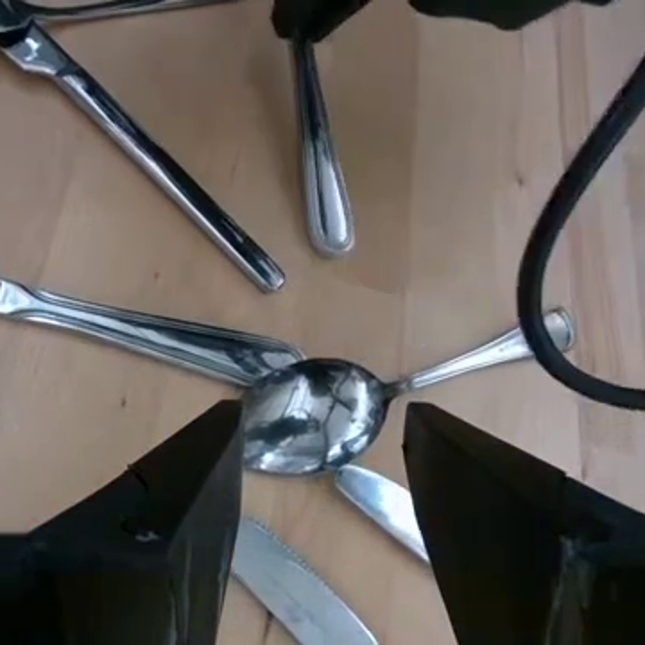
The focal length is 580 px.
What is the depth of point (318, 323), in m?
0.226
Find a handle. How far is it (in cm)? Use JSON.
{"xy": [326, 197], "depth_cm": 24.3}
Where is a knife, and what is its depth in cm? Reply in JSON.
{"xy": [291, 590], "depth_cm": 19.1}
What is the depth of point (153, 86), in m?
0.233
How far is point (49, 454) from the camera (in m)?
0.180
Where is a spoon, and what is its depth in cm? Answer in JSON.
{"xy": [314, 405], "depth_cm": 20.6}
